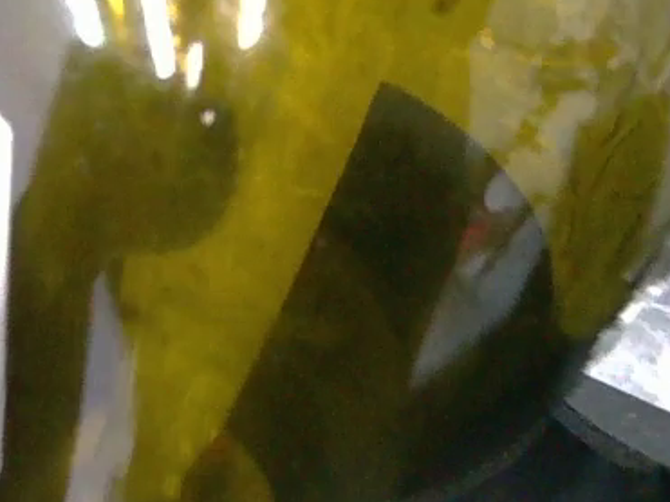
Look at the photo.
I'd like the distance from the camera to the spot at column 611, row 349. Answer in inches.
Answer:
Measured from the camera, the spot at column 611, row 349 is 11.8 in away.
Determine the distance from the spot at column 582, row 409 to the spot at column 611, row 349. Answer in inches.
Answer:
In the real scene, the spot at column 582, row 409 and the spot at column 611, row 349 are separated by 8.4 in, point to point.
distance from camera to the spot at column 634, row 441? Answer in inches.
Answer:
The distance from the camera to the spot at column 634, row 441 is 3.5 in.
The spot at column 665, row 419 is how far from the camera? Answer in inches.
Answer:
The estimated depth of the spot at column 665, row 419 from the camera is 3.8 in.
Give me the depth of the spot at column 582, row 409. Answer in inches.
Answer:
The camera sees the spot at column 582, row 409 at a depth of 3.9 in.
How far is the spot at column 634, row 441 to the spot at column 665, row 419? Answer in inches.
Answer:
The spot at column 634, row 441 and the spot at column 665, row 419 are 0.4 in apart.
